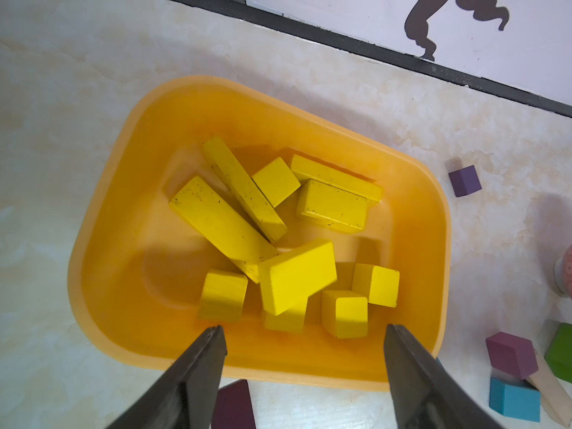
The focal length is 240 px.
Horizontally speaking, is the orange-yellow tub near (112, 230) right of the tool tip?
Nope

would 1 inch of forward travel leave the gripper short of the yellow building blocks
Yep

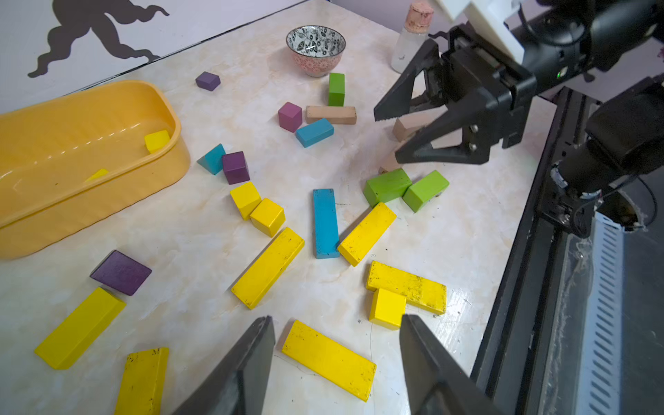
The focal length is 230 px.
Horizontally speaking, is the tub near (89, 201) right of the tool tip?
Nope

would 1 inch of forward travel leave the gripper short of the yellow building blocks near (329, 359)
Yep

